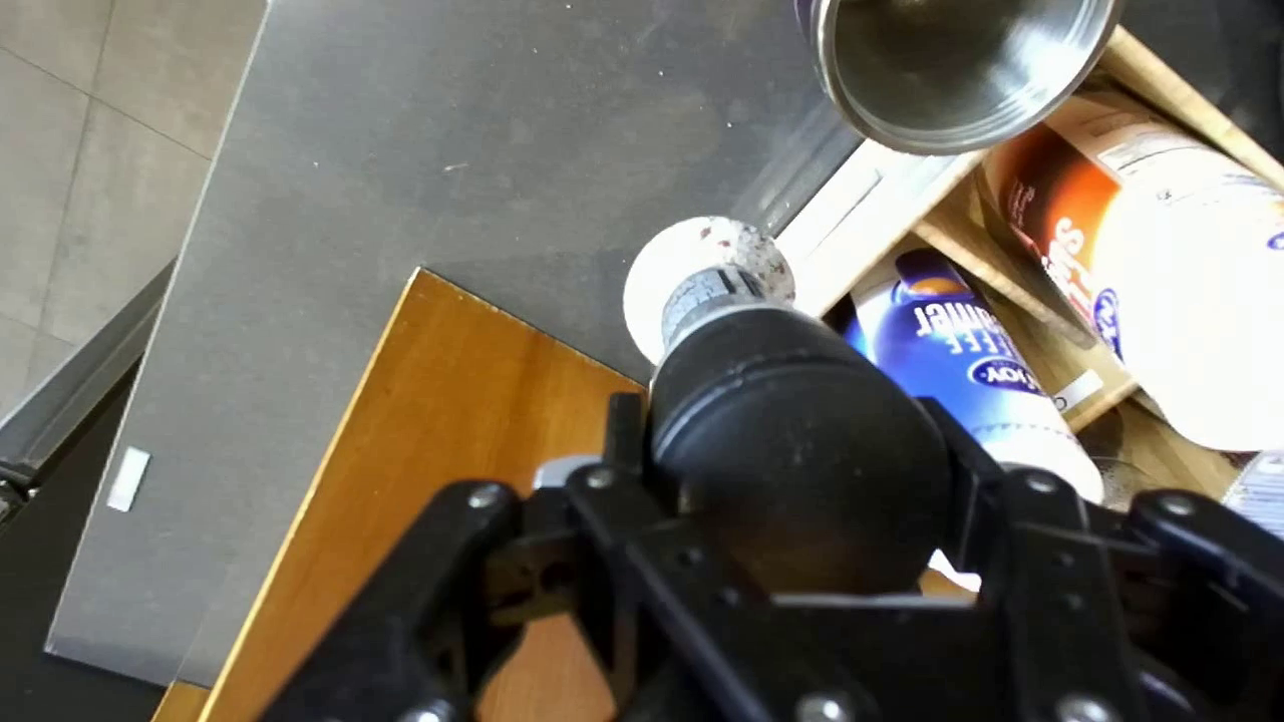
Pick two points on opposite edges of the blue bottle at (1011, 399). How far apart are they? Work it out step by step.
True size: about 13.0 cm
Opposite edges: (883, 287), (1104, 481)
Apparent size = sqrt((1104 - 883)^2 + (481 - 287)^2) = 294 px
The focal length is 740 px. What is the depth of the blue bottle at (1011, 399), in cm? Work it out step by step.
Distance = focal length * true size / apparent size = 740 * 13.0 / 294 = 32.7 cm
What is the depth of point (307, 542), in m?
0.283
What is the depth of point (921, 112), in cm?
23.4
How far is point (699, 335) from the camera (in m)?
0.162
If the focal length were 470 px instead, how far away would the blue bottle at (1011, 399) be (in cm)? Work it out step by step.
Distance = focal length * true size / apparent size = 470 * 13.0 / 294 = 20.8 cm
